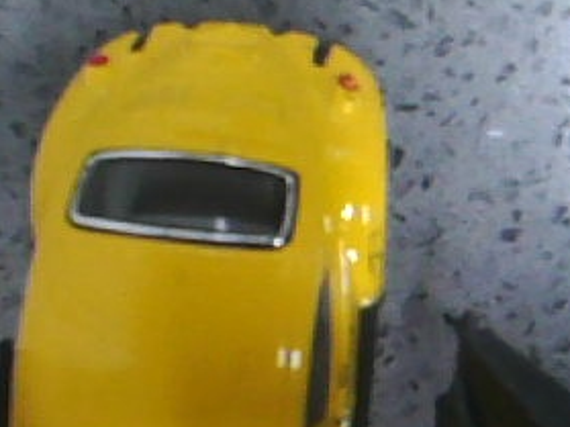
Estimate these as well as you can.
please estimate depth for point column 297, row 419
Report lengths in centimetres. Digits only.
11

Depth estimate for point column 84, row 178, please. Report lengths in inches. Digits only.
4

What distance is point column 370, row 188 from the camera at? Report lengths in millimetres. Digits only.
118

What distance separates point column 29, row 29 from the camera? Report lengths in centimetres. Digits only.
15

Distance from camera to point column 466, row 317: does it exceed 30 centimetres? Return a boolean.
False

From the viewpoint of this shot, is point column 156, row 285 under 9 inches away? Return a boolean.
True

